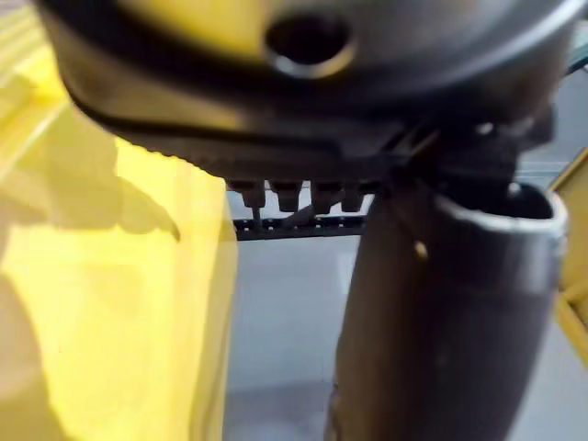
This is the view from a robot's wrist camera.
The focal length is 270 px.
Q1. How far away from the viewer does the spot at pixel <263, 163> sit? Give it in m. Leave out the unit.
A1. 0.062

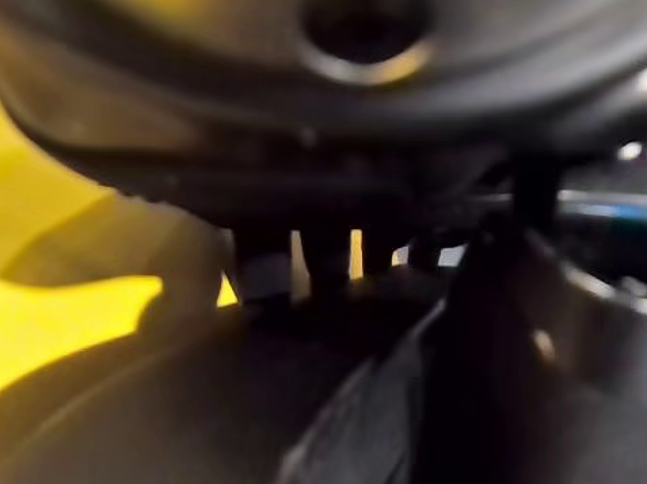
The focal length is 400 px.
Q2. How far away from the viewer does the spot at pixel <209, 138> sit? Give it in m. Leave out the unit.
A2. 0.048

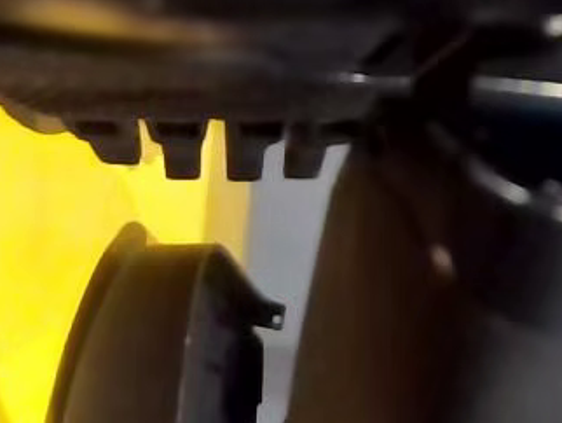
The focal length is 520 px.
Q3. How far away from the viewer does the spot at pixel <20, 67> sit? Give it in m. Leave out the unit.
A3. 0.059

